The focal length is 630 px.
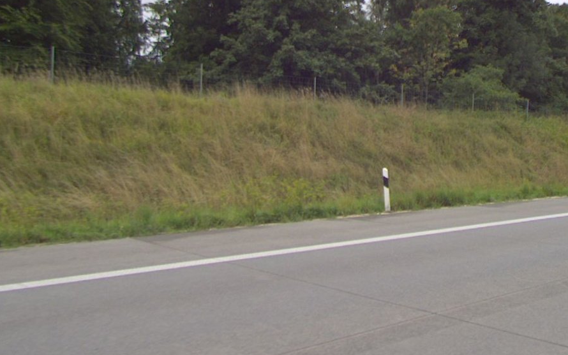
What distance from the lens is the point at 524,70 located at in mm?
44441

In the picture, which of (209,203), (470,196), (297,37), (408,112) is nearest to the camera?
(209,203)

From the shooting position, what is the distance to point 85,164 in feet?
53.3

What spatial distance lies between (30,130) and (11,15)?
2598 centimetres

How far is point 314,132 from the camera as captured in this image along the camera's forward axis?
21943 mm

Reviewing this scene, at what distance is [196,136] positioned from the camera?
19.0 meters

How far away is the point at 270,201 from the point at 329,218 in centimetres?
194

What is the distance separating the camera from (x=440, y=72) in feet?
153

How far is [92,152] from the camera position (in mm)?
16695

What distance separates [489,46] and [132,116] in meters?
31.8

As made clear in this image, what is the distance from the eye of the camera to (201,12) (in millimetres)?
49855

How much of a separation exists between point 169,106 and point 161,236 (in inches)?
396

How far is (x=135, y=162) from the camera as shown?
1674 centimetres

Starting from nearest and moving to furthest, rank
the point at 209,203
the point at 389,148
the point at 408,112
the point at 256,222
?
the point at 256,222 < the point at 209,203 < the point at 389,148 < the point at 408,112

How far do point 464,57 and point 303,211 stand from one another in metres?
35.6

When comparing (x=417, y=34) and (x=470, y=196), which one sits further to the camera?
(x=417, y=34)

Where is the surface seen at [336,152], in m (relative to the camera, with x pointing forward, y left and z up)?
(21.91, -1.86, 0.84)

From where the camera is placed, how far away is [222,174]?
17.8m

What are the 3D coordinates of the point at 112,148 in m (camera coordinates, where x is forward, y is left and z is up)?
(17.25, 4.51, 0.76)

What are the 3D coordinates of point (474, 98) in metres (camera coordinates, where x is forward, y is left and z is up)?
(37.67, -11.66, 4.64)

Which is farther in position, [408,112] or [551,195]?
[408,112]

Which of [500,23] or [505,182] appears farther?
[500,23]

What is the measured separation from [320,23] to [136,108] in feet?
61.8
